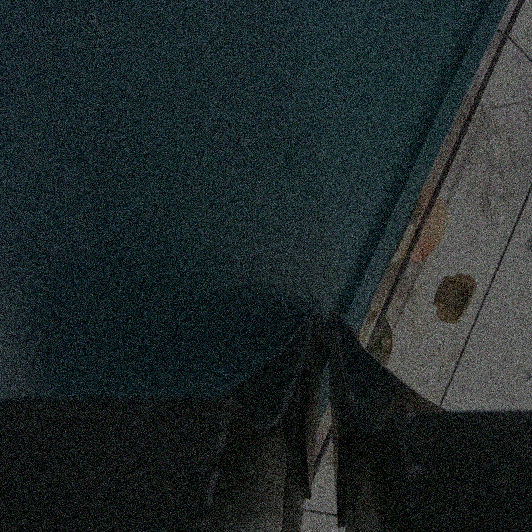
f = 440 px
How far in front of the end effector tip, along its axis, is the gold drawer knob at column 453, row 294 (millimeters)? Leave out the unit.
108

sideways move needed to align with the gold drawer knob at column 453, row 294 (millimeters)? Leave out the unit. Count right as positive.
96

